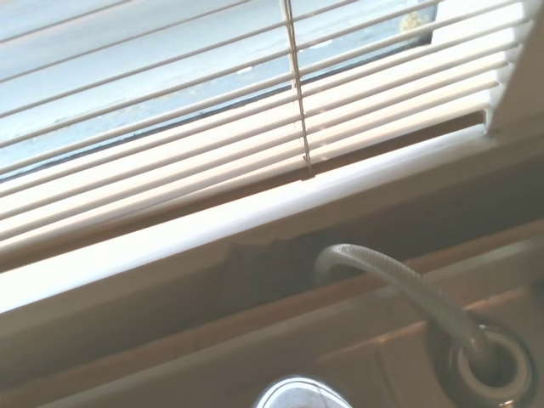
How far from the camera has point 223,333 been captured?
308mm

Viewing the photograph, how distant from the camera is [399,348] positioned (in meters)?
0.278

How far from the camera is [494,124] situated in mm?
402

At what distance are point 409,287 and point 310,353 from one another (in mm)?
67

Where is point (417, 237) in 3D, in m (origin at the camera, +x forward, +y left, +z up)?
(0.486, -0.132, -0.029)

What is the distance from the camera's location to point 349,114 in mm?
365

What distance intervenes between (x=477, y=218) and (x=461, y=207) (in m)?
0.034

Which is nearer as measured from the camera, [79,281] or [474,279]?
[474,279]

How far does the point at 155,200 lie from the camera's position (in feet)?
1.210

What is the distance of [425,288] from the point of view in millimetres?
258

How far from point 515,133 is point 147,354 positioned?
322 mm

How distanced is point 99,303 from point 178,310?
0.072 meters

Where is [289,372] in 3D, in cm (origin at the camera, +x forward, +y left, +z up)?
(28.0, -0.6, -9.1)

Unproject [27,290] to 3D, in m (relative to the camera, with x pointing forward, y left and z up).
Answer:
(0.410, 0.201, -0.067)

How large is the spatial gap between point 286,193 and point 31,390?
224 mm

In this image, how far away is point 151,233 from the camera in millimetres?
417

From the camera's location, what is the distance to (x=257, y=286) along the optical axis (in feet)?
1.536

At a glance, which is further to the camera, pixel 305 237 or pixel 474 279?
pixel 305 237

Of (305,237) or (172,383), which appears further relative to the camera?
(305,237)

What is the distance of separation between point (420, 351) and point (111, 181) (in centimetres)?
22.7

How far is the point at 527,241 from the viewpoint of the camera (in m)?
0.297
